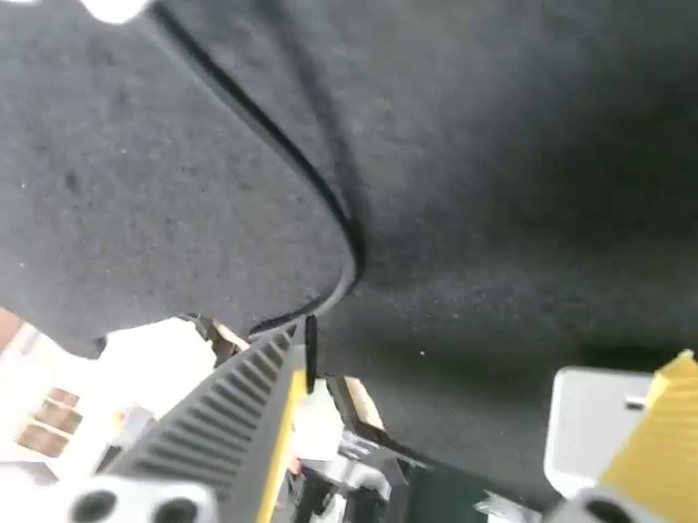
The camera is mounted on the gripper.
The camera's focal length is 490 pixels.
The depth of pixel column 510, row 201 is 10 centimeters.
Pixel column 417, row 401 has a depth from the camera of 19 centimeters.
The range from the camera to pixel column 192, row 396 is 9 centimeters.
